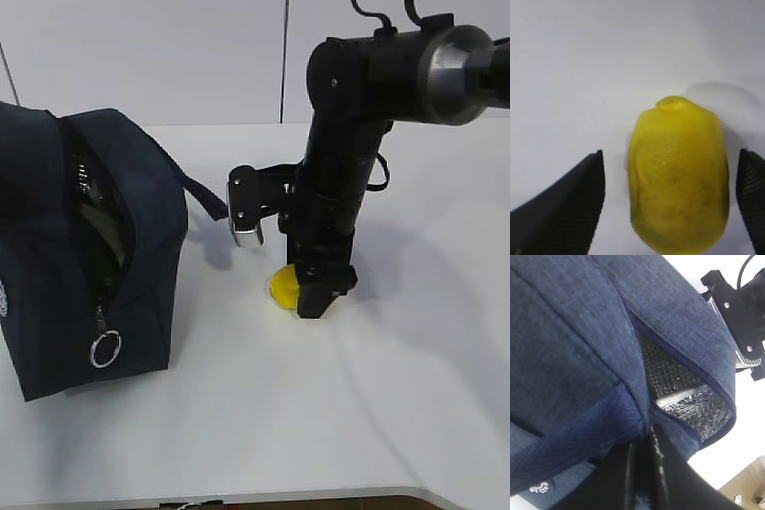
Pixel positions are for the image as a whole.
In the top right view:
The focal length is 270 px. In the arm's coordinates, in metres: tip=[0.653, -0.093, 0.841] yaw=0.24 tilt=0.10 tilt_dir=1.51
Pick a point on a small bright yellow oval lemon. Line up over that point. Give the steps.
Small bright yellow oval lemon: pixel (677, 184)
Going straight down, the gripper lands at: (670, 169)
Gap right in the picture ≈ 0.002 m
Gap up in the picture ≈ 0.009 m (as if seen from straight overhead; perspective puts the point's pixel below the landing spot)
Picture right, in the arm's axes = (cos(yaw), sin(yaw)) = (cos(0.24), sin(0.24)) = (0.971, 0.238)
Picture up, in the arm's axes = (-sin(yaw), cos(yaw)) = (-0.238, 0.971)
Move = gap right · picture right + gap up · picture up = 0.002 · (0.971, 0.238) + 0.009 · (-0.238, 0.971) = (0.000, 0.009) m
New position = tip + move = (0.653, -0.093) + (0.000, 0.009) = (0.653, -0.084) m
Distance to move = √(0.000² + 0.009²) = 0.009 m
Lined up already (within 0.02 m)? 0.009 < 0.02, so yes
